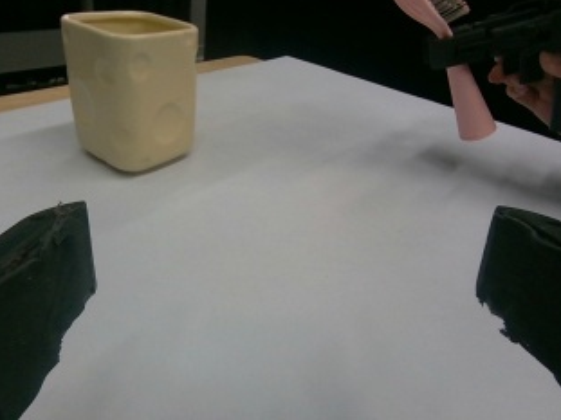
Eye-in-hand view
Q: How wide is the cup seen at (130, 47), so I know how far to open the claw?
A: ~9.6 centimeters.
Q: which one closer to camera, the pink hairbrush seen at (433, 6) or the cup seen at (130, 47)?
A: The cup.
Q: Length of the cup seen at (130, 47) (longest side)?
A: ~14.0 centimeters.
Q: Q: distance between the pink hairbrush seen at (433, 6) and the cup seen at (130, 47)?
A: ~23.4 centimeters.
